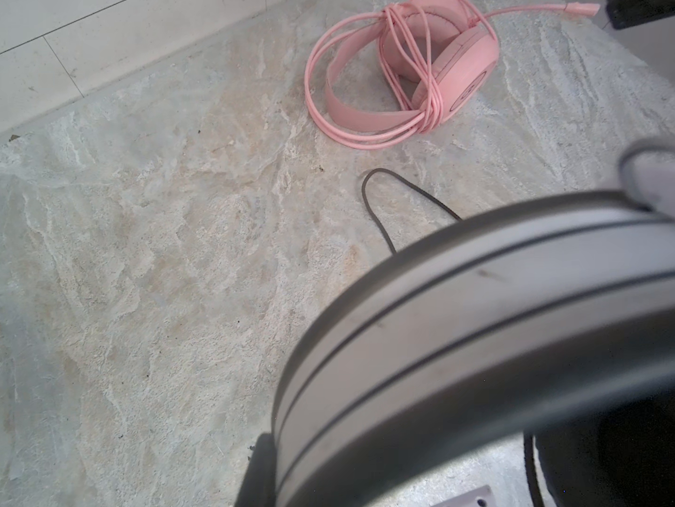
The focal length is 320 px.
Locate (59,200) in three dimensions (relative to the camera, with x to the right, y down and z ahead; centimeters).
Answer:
(-36.0, -6.6, 35.1)

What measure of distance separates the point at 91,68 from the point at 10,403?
432 millimetres

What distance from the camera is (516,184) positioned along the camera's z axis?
469mm

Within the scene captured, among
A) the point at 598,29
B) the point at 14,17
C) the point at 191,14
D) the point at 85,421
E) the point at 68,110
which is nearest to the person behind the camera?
the point at 85,421

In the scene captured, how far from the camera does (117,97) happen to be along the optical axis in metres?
0.421

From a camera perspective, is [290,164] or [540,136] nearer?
[290,164]

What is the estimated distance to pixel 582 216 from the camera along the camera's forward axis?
64 millimetres

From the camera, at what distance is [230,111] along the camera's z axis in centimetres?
44.1

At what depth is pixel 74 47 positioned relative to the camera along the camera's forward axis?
15.19 inches

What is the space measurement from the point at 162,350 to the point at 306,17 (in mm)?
525

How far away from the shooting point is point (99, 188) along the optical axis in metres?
0.366

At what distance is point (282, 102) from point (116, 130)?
0.239 metres

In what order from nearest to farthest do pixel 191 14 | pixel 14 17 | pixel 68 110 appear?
pixel 14 17 → pixel 68 110 → pixel 191 14

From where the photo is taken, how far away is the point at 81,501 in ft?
0.828

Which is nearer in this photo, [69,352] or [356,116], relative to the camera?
[69,352]

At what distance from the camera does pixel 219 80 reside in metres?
0.458

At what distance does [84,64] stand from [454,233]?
1.891ft

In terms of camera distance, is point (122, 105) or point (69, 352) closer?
point (69, 352)

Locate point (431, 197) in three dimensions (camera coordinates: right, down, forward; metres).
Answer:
(0.114, -0.066, 0.438)

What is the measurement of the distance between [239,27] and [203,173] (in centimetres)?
26.6

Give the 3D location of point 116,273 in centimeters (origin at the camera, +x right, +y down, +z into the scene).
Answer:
(-26.4, 2.2, 33.2)

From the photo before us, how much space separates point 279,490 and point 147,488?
31.7 cm

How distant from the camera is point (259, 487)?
0.065 metres
